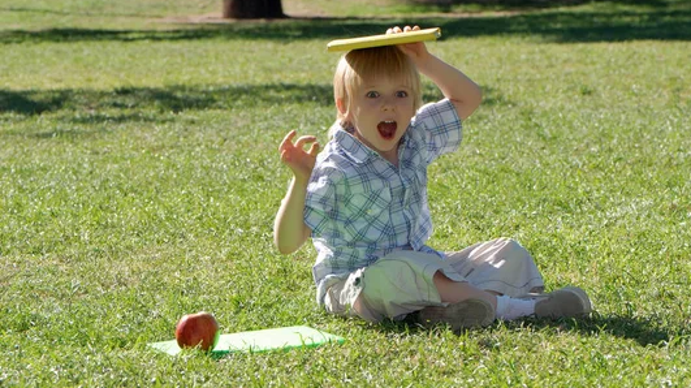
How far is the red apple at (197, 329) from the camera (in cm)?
635.2
